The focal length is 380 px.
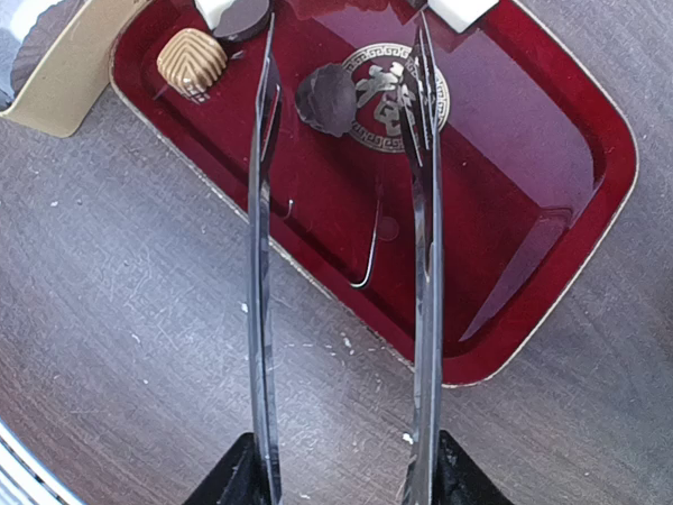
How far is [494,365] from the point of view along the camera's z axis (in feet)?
0.508

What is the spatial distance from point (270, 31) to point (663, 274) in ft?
0.866

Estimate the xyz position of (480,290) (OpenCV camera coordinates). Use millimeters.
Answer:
(68, 18, 171)

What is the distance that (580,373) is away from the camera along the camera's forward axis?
0.177 metres

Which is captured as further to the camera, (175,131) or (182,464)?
(182,464)

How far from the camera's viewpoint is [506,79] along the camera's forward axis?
165 millimetres

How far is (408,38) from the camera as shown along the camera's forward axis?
0.535 ft

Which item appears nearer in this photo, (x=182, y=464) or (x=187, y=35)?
(x=187, y=35)

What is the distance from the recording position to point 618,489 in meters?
0.183

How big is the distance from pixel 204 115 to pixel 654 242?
0.261 meters

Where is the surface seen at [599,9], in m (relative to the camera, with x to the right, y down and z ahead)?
(0.168, -0.154, 0.167)

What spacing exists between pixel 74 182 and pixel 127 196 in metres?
0.036

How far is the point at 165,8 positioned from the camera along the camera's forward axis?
0.489 ft

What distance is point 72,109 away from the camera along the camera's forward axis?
14.9 cm

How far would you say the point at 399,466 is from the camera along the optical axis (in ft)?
0.578

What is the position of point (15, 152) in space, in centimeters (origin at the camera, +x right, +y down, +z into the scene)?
(-18.9, -5.8, 16.2)

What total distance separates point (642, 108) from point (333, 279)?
0.706 ft

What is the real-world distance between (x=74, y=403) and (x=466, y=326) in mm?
217

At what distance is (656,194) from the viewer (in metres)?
0.173

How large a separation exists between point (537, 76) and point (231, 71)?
0.155 m
